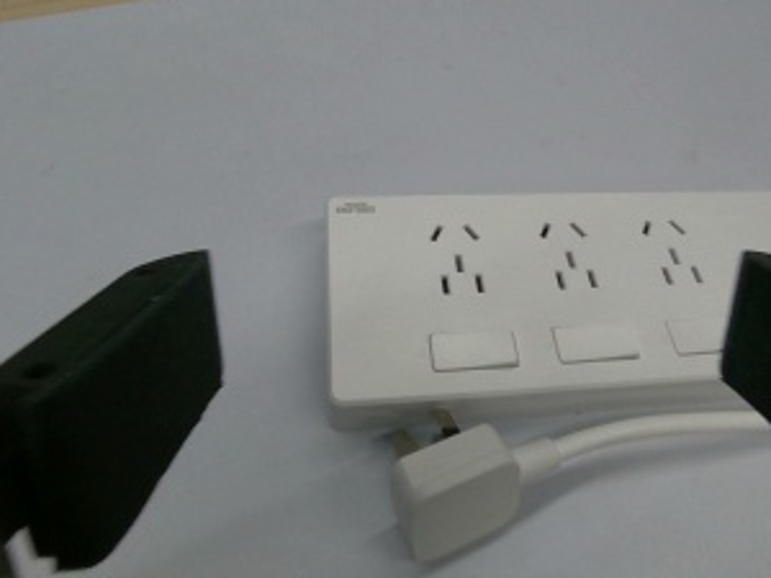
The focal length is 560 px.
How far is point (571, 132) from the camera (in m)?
0.292
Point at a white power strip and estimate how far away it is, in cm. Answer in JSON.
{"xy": [538, 301], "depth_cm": 20.4}
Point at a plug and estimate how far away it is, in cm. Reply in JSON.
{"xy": [456, 479], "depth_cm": 15.6}
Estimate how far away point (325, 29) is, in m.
0.319
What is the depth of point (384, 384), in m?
0.181
